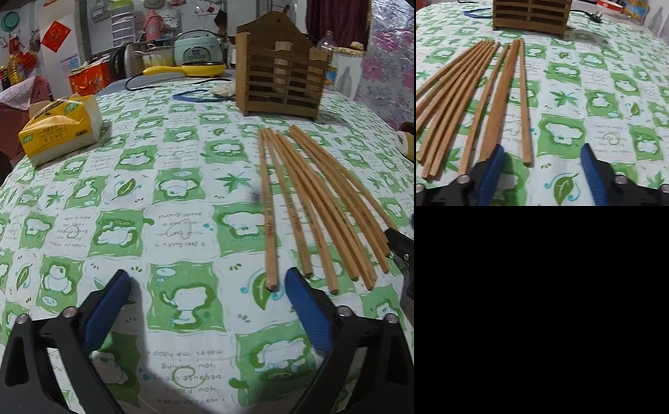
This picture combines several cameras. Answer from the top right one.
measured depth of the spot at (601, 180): 3.0 inches
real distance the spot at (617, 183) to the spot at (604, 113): 4.1 inches
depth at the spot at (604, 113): 6.5 inches
